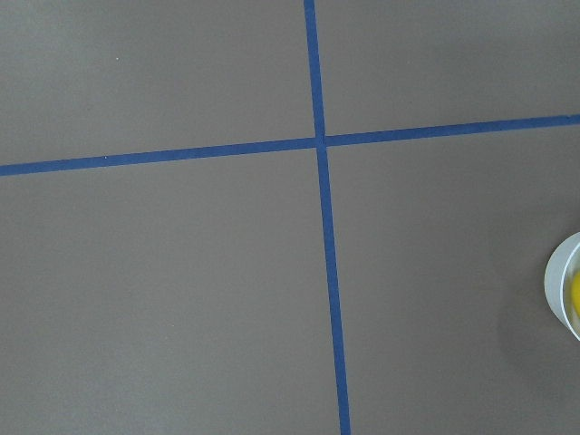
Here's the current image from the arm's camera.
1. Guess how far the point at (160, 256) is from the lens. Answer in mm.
411 mm
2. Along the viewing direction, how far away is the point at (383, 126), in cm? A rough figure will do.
40 cm
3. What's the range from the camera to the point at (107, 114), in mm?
409 mm
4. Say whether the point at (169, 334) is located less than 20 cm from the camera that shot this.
no
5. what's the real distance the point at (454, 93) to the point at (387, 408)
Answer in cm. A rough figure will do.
31 cm
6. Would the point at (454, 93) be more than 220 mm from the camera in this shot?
yes
